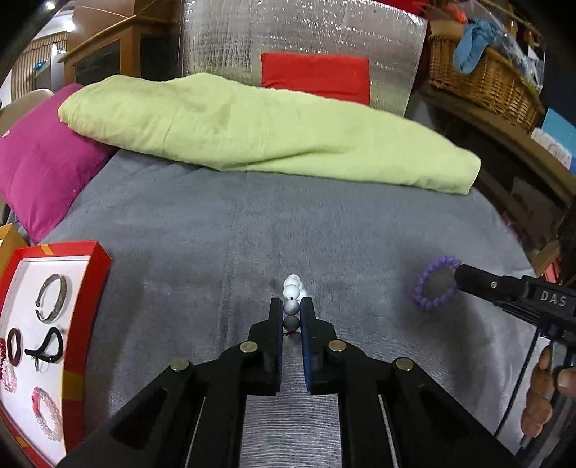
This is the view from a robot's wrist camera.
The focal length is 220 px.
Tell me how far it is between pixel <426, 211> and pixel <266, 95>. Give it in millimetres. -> 403
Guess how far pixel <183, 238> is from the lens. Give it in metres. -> 0.225
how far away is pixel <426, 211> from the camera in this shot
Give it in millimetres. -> 310
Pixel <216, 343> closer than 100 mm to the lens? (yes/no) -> No.
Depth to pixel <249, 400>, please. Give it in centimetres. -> 12.8
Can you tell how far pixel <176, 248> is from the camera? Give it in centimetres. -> 21.5
